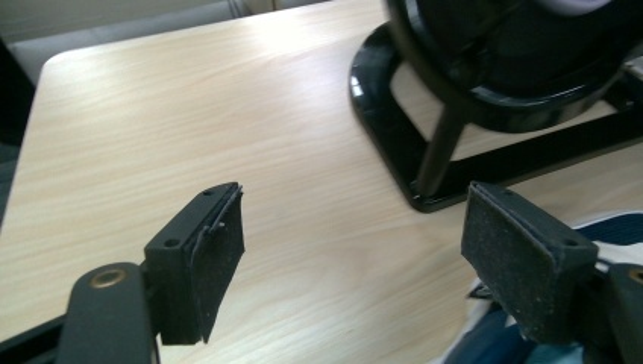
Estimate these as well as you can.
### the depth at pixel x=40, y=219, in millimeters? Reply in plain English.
In this image, the depth of pixel x=40, y=219 is roughly 239mm.

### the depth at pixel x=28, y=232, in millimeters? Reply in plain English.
In this image, the depth of pixel x=28, y=232 is roughly 232mm.

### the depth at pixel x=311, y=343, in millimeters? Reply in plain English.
In this image, the depth of pixel x=311, y=343 is roughly 188mm.

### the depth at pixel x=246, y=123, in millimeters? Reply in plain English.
In this image, the depth of pixel x=246, y=123 is roughly 296mm.

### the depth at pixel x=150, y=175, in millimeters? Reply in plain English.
In this image, the depth of pixel x=150, y=175 is roughly 263mm.

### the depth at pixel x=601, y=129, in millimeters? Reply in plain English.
In this image, the depth of pixel x=601, y=129 is roughly 272mm.

